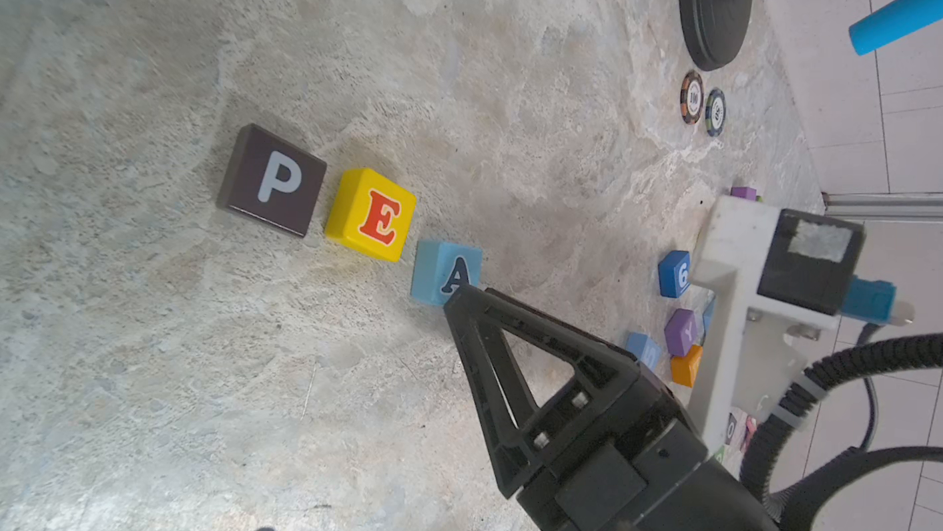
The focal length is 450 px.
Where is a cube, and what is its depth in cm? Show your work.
Location: (448, 264)
Edges: (414, 270), (480, 279)
Size in pixels = √((480 - 414)² + (279 - 270)²) = 67 px
True size ≈ 3.3 cm
Distance = focal length × true size / size in pixels = 450 × 3.3 / 67 = 22.2 cm
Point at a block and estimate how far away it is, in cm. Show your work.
Location: (372, 208)
Edges: (334, 201), (410, 225)
Size in pixels = √((410 - 334)² + (225 - 201)²) = 80 px
True size ≈ 3.2 cm
Distance = focal length × true size / size in pixels = 450 × 3.2 / 80 = 18.0 cm
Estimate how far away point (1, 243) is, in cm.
12.6
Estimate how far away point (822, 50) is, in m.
0.528
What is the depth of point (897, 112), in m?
0.580
